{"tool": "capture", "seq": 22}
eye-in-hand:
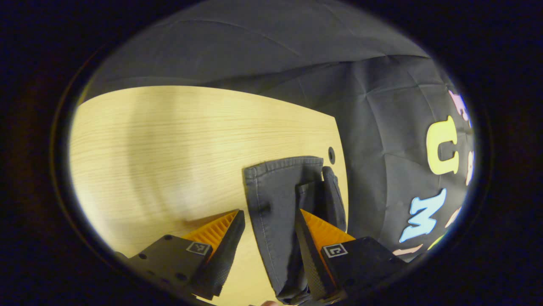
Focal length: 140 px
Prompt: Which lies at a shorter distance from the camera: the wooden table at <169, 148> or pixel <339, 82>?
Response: wooden table at <169, 148>

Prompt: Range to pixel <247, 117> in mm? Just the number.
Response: 206

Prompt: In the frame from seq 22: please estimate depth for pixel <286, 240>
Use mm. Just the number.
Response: 211

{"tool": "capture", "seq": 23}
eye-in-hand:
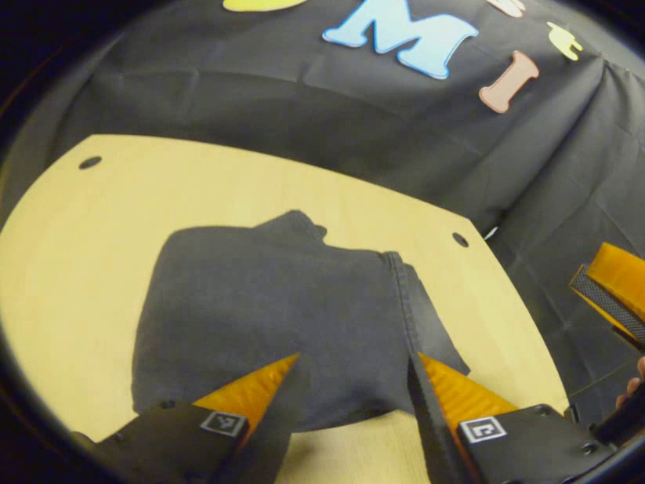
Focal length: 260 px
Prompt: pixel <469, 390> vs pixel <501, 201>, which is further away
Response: pixel <501, 201>

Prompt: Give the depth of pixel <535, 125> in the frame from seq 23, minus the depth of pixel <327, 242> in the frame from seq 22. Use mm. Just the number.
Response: 381

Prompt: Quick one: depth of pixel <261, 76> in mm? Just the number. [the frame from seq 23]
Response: 469

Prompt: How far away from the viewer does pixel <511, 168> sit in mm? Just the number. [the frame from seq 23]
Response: 565

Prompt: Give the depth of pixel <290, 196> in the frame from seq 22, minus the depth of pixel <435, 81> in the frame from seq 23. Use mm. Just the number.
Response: -209

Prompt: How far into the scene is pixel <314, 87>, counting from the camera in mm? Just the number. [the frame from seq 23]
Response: 486

